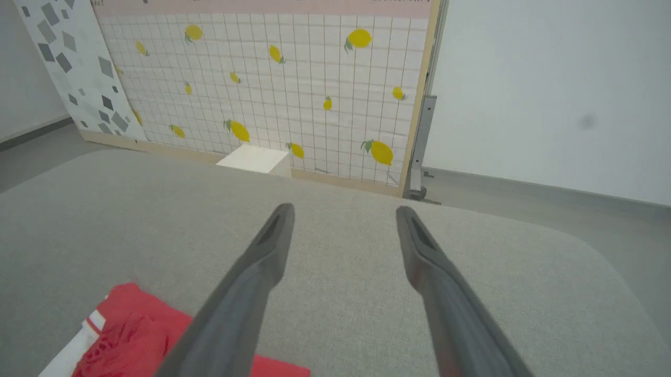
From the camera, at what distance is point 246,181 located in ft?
1.597

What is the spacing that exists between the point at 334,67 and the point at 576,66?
0.764 m

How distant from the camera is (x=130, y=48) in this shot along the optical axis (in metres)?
1.008

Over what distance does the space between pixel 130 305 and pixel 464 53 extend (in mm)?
1046

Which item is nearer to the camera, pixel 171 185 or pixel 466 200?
pixel 171 185

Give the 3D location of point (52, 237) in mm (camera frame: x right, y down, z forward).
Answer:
(-412, 73, 356)

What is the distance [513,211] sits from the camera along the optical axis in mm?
993

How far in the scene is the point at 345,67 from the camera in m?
0.812

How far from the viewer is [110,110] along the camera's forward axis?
1.247 m

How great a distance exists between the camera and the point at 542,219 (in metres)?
0.951

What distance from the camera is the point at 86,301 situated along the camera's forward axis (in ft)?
0.905

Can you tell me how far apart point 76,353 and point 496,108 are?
1154mm

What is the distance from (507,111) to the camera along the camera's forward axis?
35.90 inches

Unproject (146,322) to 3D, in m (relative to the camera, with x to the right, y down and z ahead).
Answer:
(-0.187, 0.134, 0.250)

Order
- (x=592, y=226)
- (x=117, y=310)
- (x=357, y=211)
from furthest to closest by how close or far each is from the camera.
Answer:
(x=592, y=226) > (x=357, y=211) > (x=117, y=310)

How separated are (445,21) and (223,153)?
101.0 centimetres

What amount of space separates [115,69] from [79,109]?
0.481 metres

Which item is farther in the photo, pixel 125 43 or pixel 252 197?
pixel 125 43

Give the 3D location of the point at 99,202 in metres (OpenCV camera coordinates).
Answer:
(-0.394, 0.026, 0.421)

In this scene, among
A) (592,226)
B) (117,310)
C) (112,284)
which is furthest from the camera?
(592,226)

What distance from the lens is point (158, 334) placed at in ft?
0.798

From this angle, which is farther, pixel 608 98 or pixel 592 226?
pixel 592 226
